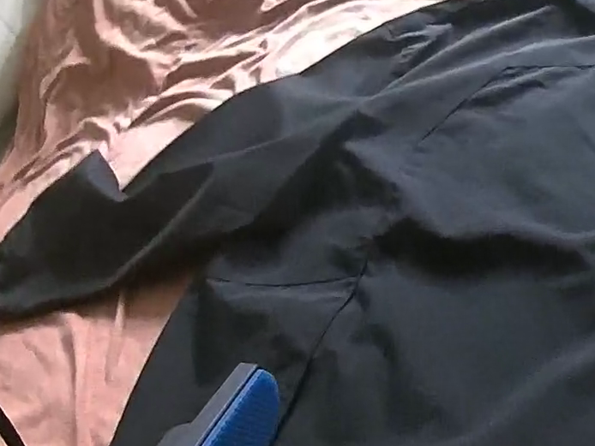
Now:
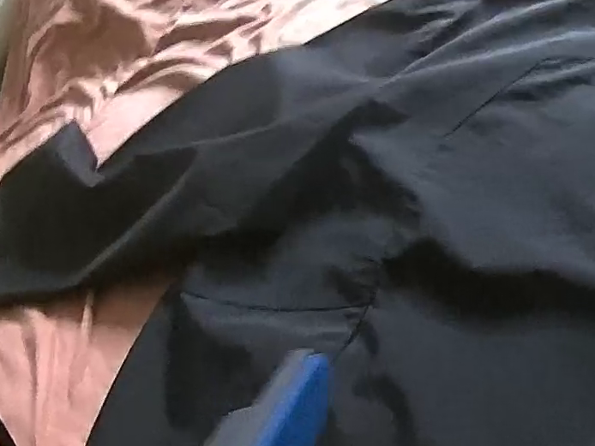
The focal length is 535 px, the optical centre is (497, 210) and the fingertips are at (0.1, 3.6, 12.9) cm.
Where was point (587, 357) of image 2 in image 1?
[538, 296]
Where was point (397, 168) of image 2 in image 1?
[382, 167]
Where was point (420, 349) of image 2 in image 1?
[403, 303]
